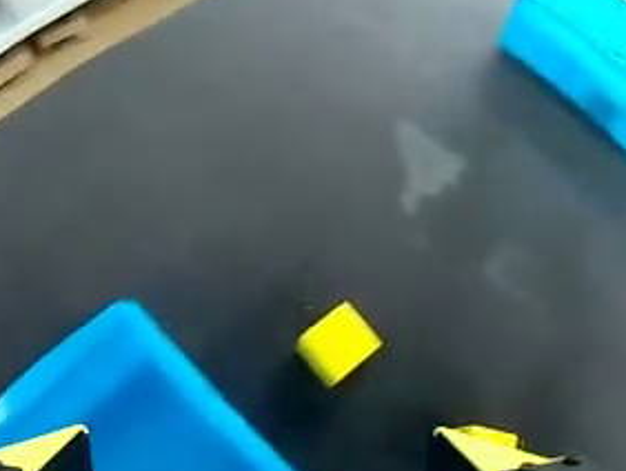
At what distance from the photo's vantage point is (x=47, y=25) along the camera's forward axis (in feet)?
4.167

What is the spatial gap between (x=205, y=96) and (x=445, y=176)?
0.184m

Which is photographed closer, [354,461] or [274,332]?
[354,461]

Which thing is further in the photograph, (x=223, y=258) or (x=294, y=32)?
(x=294, y=32)

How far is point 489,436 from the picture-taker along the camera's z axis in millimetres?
222

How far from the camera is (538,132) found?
0.362 m

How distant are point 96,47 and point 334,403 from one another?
4.796ft

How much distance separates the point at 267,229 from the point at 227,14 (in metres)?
0.219

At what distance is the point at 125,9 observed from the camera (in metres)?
1.411

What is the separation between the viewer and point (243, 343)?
0.257m

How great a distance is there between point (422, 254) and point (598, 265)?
151mm

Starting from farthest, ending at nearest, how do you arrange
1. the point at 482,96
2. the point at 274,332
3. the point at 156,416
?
the point at 482,96 > the point at 274,332 > the point at 156,416

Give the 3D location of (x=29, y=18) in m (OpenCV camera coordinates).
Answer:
(-0.849, -0.695, 1.143)

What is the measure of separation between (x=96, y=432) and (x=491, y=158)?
0.328 metres

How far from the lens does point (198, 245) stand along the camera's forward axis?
0.279 metres

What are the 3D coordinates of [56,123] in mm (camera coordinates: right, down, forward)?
(-191, -88, 308)

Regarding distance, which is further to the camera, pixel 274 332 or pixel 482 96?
pixel 482 96

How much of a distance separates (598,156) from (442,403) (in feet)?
0.893

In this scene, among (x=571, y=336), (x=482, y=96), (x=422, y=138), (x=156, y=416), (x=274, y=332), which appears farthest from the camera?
(x=482, y=96)

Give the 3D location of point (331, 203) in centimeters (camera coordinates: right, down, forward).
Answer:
(1.2, -2.1, 30.4)

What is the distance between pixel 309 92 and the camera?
1.132 ft

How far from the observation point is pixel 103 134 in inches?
12.14

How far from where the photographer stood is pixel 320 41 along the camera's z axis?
0.374 metres
